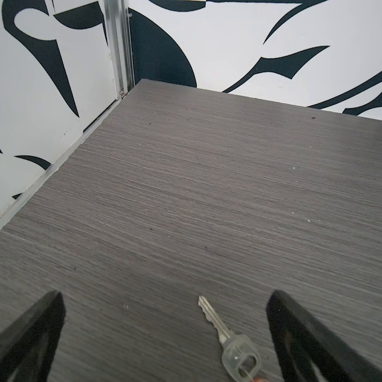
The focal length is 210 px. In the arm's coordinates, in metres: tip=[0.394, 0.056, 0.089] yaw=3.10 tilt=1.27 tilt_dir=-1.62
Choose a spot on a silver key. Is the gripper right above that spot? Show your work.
Silver key: pixel (224, 336)
Where the gripper would land: (159, 347)
Offset right in the picture ≈ 0.046 m
Offset up in the picture ≈ 0.005 m
Picture right, in the arm's axes = (cos(yaw), sin(yaw)) = (cos(3.10), sin(3.10)) = (-0.999, 0.042)
Picture up, in the arm's axes = (-sin(yaw), cos(yaw)) = (-0.042, -0.999)
Move = offset right * picture right + offset up * picture up = 0.046 * (-0.999, 0.042) + 0.005 * (-0.042, -0.999) = (-0.046, -0.003) m
Goal = tip + move = (0.394, 0.056) + (-0.046, -0.003) = (0.348, 0.053) m
Length of the move = sqrt((-0.046)^2 + (-0.003)^2) = 0.046 m
Lined up (within 0.02 m)? 0.046 >= 0.02, so no
